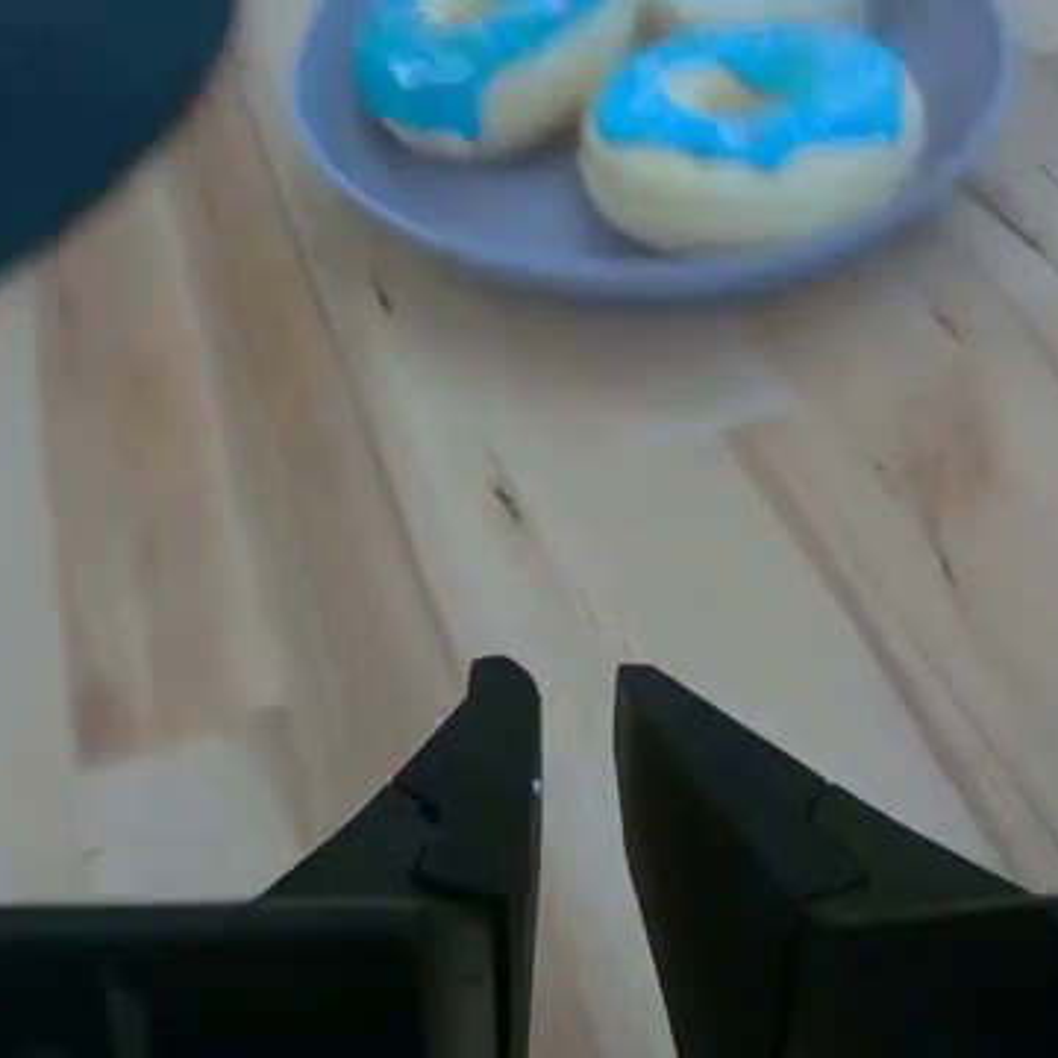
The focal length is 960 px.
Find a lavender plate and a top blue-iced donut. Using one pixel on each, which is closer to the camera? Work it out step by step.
Lavender plate: at (498, 216), depth ~ 25.9 cm
Top blue-iced donut: at (824, 74), depth ~ 22.4 cm
Depths: 22.4 < 25.9
Closer: top blue-iced donut
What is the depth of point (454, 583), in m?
0.203
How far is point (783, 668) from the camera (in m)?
0.186
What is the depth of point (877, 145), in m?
0.210
